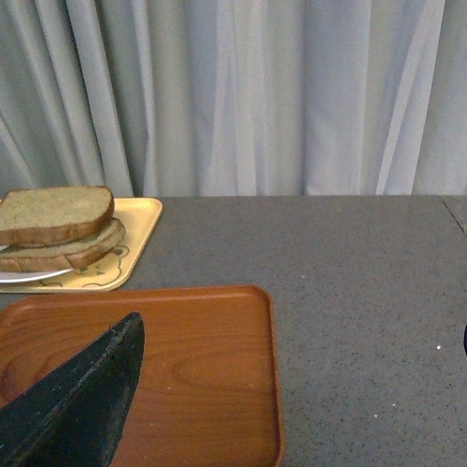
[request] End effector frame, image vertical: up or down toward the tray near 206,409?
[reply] down
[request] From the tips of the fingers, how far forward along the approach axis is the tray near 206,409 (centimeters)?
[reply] 14.4 centimeters
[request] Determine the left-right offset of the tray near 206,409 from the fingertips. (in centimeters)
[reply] 6.7 centimeters left
